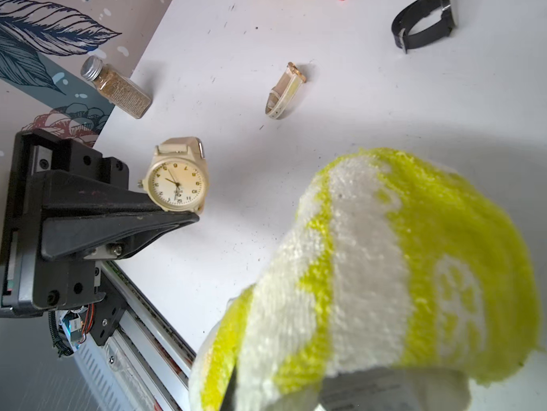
The true width of the beige watch seen at (174, 182) is 30 mm.
Of the beige watch seen at (174, 182) and the spice jar, the one nearer the lens is the beige watch.
